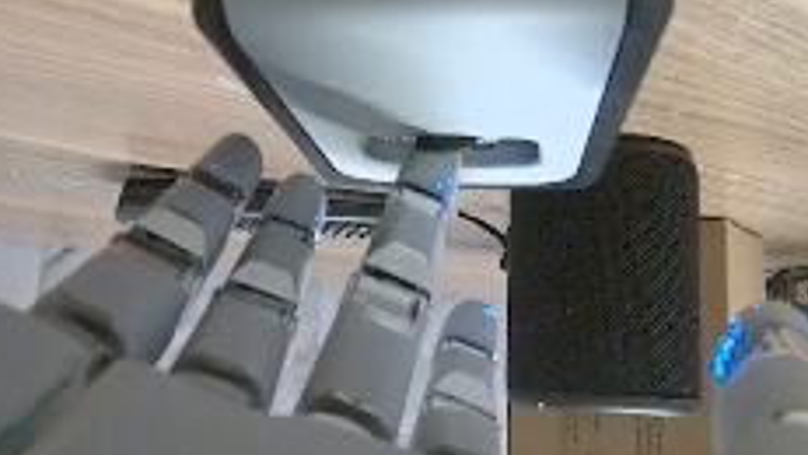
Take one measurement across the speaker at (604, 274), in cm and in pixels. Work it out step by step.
True size ≈ 7.5 cm
Edges: (508, 274), (697, 274)
Size in pixels = 697 − 508 = 189 px
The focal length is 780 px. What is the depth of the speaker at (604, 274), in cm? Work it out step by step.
Depth = focal length × true size ÷ size in pixels = 780 × 7.5 ÷ 189 = 31.0 cm
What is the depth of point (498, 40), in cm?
13.6
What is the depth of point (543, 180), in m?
0.220
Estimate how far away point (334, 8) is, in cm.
13.2
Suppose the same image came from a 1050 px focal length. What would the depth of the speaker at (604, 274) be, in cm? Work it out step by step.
Depth = focal length × true size ÷ size in pixels = 1050 × 7.5 ÷ 189 = 41.7 cm
